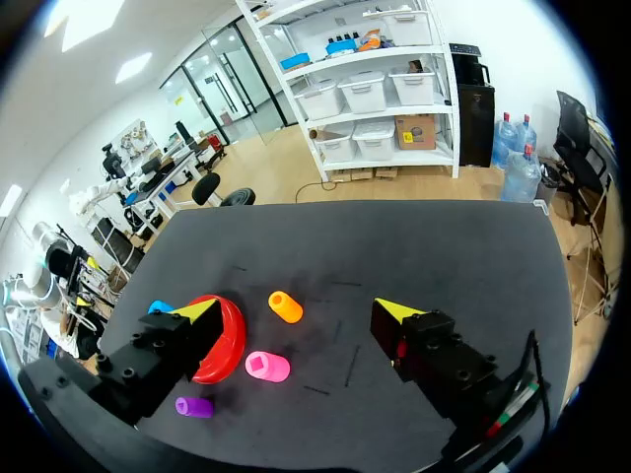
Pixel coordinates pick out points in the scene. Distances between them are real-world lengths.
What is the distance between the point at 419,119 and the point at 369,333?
4.778ft

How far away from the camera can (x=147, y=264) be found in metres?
0.595

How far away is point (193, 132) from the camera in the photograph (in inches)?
159.76

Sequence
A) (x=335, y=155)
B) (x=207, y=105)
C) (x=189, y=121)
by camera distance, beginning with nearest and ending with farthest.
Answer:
(x=335, y=155) < (x=207, y=105) < (x=189, y=121)

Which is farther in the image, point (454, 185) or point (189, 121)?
point (189, 121)

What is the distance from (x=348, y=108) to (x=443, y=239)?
4.210 ft

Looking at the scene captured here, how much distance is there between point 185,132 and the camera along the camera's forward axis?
325.8 centimetres

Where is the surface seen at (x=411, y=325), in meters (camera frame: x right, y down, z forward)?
(0.042, 0.037, 0.067)

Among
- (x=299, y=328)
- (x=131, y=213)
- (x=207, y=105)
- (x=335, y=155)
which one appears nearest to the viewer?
(x=299, y=328)

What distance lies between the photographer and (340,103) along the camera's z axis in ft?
4.022

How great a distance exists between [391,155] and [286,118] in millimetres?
2841

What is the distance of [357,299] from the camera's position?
0.279 meters

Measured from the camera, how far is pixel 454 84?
73.8 cm

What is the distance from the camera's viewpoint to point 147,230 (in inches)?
106.62

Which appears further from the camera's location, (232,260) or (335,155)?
(335,155)

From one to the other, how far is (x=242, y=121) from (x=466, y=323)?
4680mm

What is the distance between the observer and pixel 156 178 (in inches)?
61.41

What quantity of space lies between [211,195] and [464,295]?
1741mm

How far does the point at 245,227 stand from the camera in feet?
1.637

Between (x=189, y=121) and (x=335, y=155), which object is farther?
(x=189, y=121)

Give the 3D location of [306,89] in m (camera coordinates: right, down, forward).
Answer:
(0.017, -1.037, 1.280)

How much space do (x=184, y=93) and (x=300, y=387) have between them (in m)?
5.210

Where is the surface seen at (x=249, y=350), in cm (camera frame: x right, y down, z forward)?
(-8.4, 18.7, 27.9)
